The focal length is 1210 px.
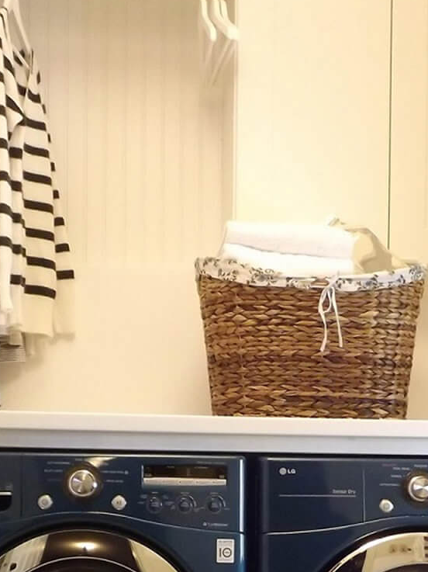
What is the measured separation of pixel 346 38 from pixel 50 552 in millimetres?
1372

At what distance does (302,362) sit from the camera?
2441 millimetres

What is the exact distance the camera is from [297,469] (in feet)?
7.41

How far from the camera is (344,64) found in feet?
9.21

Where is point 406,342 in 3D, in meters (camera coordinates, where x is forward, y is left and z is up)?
(2.51, -0.40, -0.12)

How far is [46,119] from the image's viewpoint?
299cm

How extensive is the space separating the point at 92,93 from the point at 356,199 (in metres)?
0.74

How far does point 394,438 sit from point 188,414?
0.78m

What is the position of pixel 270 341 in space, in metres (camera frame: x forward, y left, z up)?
(2.45, -0.12, -0.11)

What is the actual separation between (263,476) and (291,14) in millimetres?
1116

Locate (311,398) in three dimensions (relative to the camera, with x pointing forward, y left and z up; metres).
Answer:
(2.44, -0.20, -0.23)

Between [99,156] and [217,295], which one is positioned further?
[99,156]

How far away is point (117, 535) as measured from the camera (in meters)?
2.20

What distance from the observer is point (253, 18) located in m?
2.78

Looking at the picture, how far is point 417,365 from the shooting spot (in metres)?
2.99

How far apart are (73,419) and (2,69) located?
92 cm

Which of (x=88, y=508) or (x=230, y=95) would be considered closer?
(x=88, y=508)

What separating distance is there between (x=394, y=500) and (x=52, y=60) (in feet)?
4.72

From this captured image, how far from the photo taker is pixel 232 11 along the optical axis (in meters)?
3.00

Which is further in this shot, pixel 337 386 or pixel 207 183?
pixel 207 183

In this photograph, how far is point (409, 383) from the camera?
2.83 metres
